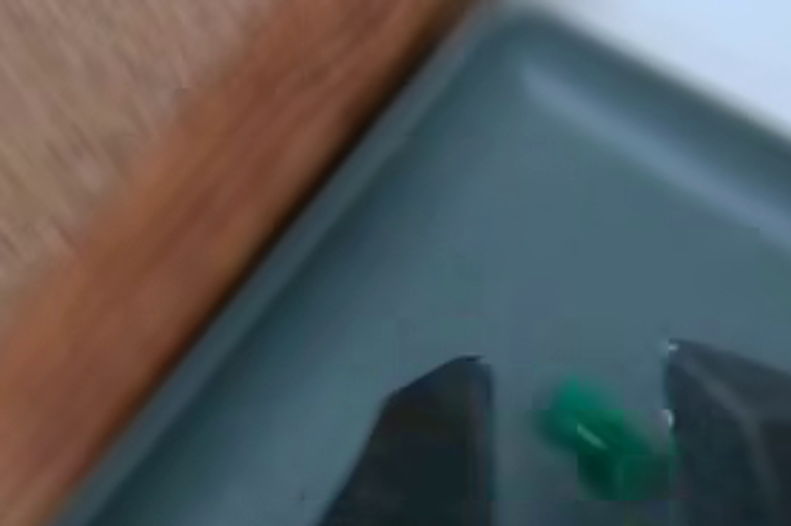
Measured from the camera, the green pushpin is 12.4 centimeters away.
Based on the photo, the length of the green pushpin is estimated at 1.6 centimeters.
